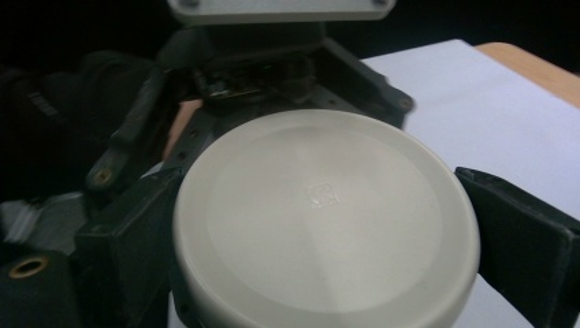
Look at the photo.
Question: Let me know the depth of point x=271, y=99. Roughly is fine.
Answer: approximately 13 centimetres

Question: In the actual world, point x=411, y=276 is how far from point x=368, y=131? Roughly is fine.
Answer: approximately 4 centimetres

Question: Which is farther away in this picture, point x=454, y=279 or point x=427, y=79?
Answer: point x=427, y=79

Question: is point x=188, y=149 further away than 5 centimetres from cam
True or false?
Answer: true

Question: Along the viewing direction, how far away is point x=368, y=131? Roughly is fine.
Answer: approximately 9 centimetres

Question: how far away is point x=188, y=149 from point x=454, y=279
Roughly is fine.
Answer: approximately 10 centimetres

Question: How far from the camera would you say point x=411, y=276 is? Roughly is fine.
Answer: approximately 7 centimetres

Question: Given 10 centimetres, is point x=525, y=271 nearer the camera than that? True or false?
Answer: true

